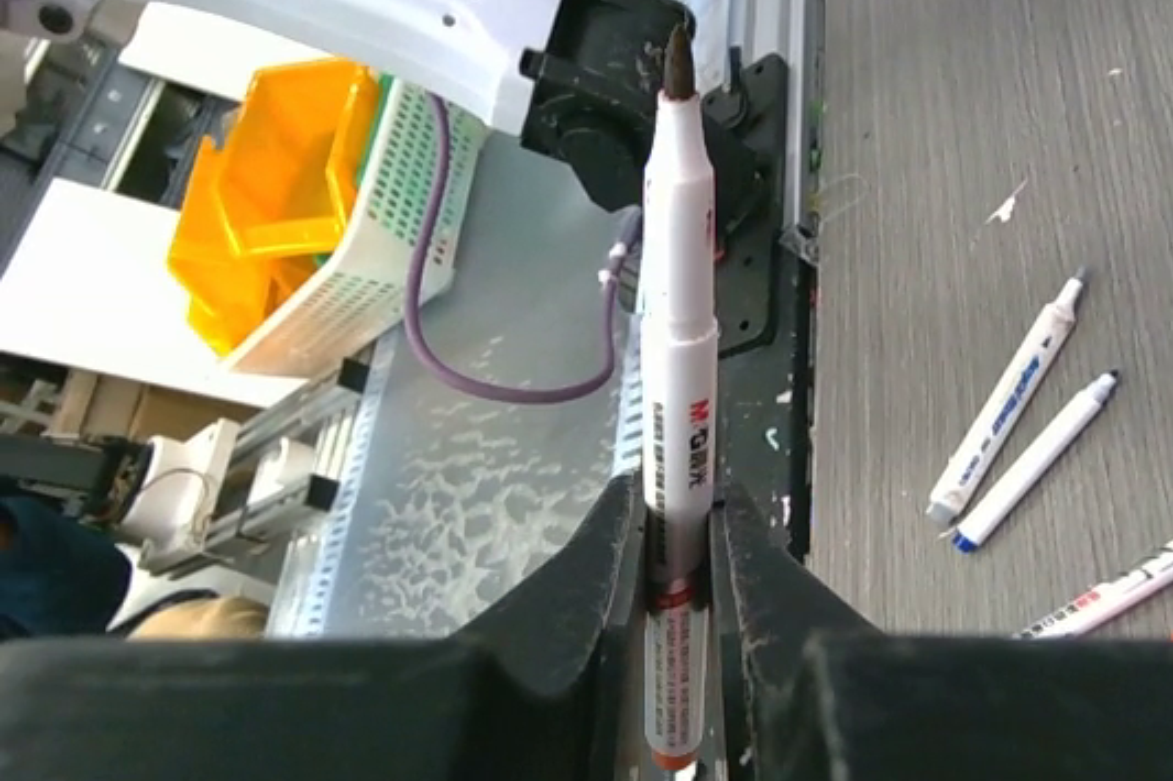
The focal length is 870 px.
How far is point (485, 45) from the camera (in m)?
0.369
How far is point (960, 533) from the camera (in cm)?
32.0
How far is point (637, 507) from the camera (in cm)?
12.5
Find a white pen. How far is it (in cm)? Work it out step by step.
Location: (1064, 427)
Edge pixels: (958, 548), (1114, 373)
Span in the image = √((1114 - 958)² + (548 - 373)²) = 234 px
Actual span ≈ 8.4 cm
Depth = focal length · actual span / span in the image = 870 · 8.4 / 234 = 31.2 cm
